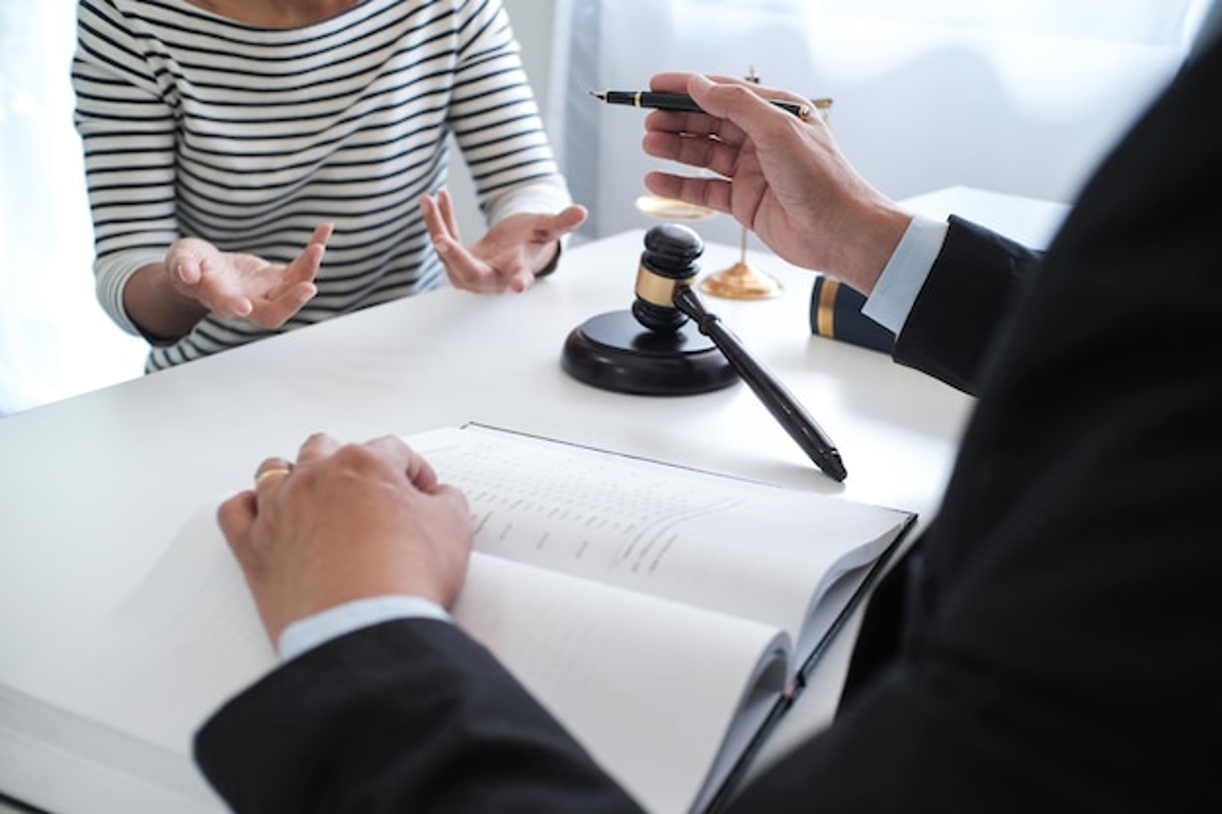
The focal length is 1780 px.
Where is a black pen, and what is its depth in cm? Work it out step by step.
Location: (678, 102)
Opposite edges: (590, 94), (809, 110)
Span in pixels = √((809 - 590)² + (110 - 94)²) = 220 px
Real span ≈ 13.0 cm
Distance from the camera = focal length × real span / span in pixels = 1780 × 13.0 / 220 = 105.2 cm
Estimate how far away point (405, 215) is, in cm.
142.5
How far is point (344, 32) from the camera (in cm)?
134.5
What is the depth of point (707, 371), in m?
1.05
